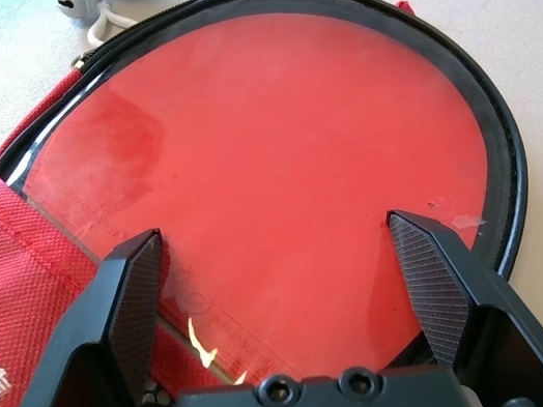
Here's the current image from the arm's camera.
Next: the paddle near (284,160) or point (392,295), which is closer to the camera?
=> Point (392,295) is closest.
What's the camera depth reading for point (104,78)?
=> Somewhere near 6.4 inches.
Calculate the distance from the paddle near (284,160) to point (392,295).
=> Estimated: 2.2 inches.
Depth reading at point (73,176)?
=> It's 5.5 inches away.
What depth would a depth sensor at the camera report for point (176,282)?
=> Depth: 4.8 inches.
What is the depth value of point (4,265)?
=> It's 5.0 inches away.
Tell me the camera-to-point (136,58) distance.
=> 6.4 inches.
